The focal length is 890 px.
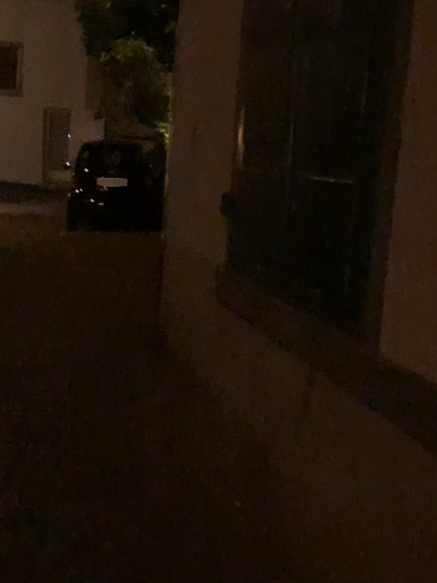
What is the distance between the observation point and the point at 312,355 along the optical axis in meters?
3.01

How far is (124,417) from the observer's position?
483 cm

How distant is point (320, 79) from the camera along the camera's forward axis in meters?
2.95

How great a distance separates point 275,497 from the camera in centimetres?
348

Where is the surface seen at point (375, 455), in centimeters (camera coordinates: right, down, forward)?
(44, 47, 256)

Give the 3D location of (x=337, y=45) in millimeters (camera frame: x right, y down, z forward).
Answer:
(369, -765, 2825)

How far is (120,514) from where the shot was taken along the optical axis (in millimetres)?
3524

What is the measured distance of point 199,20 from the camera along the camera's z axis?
4.24 meters

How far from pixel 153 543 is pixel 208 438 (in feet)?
3.89

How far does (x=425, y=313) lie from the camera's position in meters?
2.37

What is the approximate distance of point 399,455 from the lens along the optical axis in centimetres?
242

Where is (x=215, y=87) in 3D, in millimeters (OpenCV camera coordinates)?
(-12, -954, 4196)

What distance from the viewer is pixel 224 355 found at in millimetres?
4094
